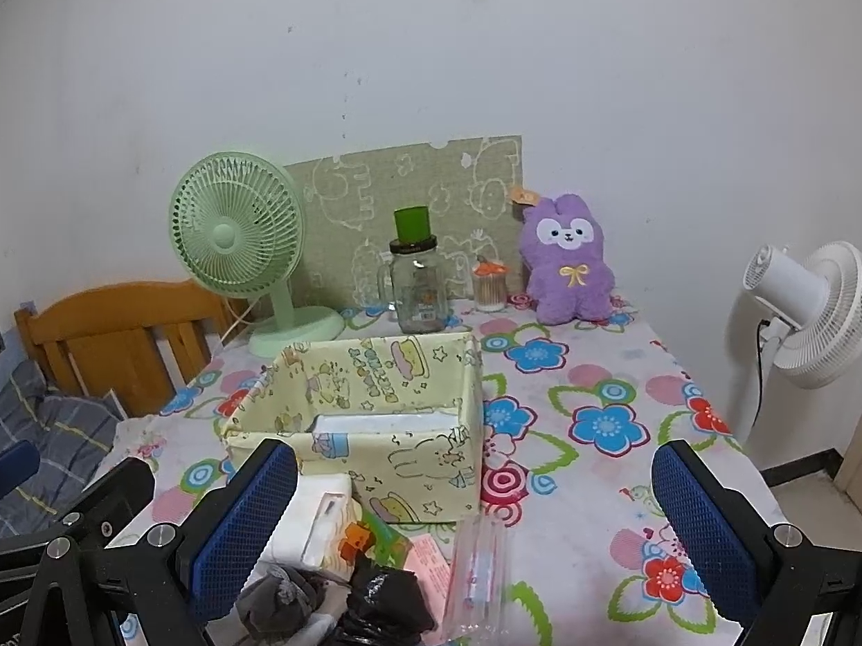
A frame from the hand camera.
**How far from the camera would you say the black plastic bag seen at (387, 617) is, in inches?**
8.0 inches.

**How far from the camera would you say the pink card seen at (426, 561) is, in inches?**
10.6 inches.

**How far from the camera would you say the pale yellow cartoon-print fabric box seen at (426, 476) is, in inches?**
11.2 inches.

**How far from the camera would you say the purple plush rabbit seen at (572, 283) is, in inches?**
24.3 inches.

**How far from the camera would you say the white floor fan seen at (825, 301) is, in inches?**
22.2 inches.

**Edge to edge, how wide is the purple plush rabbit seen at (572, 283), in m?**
Close to 0.117 metres.

